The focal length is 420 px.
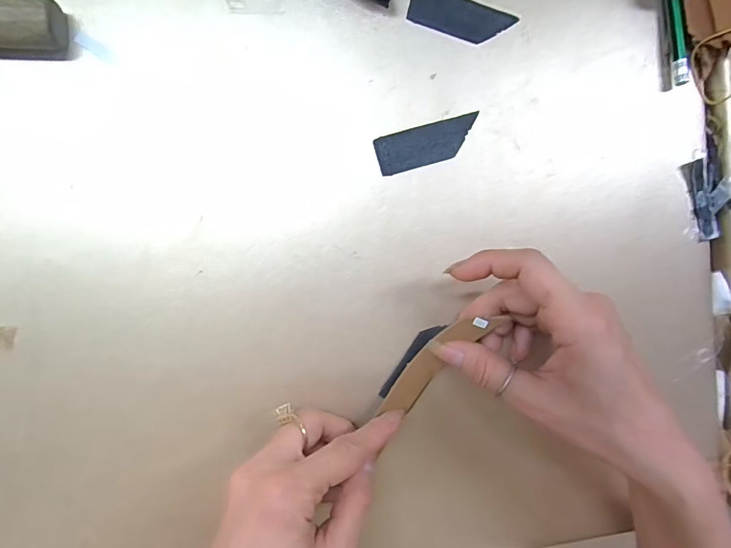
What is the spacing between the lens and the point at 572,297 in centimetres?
19.7

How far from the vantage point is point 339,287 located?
9.80 inches

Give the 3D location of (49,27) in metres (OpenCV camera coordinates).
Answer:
(-0.155, -0.121, 0.205)

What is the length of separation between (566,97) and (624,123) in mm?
45

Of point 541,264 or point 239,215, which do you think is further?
point 239,215

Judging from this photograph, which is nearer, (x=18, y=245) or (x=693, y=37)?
(x=18, y=245)

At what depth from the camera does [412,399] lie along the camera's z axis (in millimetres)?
251

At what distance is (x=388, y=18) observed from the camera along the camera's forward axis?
0.808 ft

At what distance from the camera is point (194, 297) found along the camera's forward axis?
0.236 metres

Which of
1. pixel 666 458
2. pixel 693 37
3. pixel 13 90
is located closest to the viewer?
pixel 666 458

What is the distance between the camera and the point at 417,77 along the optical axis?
9.85 inches

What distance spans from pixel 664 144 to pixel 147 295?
0.337 m

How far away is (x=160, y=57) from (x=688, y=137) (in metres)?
0.333

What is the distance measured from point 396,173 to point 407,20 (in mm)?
90

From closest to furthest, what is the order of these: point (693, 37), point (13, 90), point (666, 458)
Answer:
point (666, 458) → point (13, 90) → point (693, 37)

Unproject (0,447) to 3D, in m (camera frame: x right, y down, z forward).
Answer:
(-0.196, 0.094, 0.225)

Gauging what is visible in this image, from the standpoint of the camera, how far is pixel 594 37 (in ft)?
0.874

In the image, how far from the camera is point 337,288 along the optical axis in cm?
24.9

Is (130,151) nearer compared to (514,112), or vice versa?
(130,151)

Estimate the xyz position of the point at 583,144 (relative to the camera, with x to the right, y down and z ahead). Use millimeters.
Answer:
(140, -83, 269)

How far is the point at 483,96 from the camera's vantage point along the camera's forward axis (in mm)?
256

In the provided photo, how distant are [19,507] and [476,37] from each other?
375 mm
